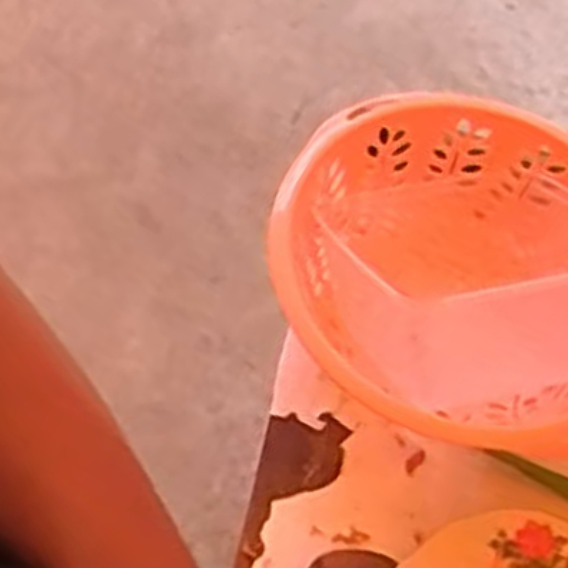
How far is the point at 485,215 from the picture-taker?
0.77 meters

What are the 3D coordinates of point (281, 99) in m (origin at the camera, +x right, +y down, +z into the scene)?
(-0.005, -0.300, 1.724)

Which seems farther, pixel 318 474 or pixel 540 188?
pixel 540 188

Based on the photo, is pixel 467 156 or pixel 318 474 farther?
pixel 467 156

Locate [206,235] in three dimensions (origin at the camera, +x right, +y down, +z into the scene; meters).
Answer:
(-0.117, -0.074, 1.610)

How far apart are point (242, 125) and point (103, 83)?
0.27 m

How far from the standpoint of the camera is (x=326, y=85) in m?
1.74

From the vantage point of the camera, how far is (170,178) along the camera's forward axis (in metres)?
1.70

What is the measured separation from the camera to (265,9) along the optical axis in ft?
5.97

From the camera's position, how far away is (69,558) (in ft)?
1.28

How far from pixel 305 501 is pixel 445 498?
8.7 centimetres

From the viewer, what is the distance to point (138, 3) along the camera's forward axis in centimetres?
178.5

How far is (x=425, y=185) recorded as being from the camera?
2.501 ft

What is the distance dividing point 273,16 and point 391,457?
1259 mm

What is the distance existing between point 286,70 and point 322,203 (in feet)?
3.54

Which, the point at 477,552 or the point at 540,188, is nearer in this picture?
the point at 477,552

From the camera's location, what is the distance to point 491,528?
638 millimetres

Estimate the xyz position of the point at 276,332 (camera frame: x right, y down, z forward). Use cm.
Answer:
(-1.0, 6.8, 150.6)

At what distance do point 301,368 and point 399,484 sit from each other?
98mm

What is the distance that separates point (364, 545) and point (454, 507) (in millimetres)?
63

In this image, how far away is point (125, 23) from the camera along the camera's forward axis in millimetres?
1787
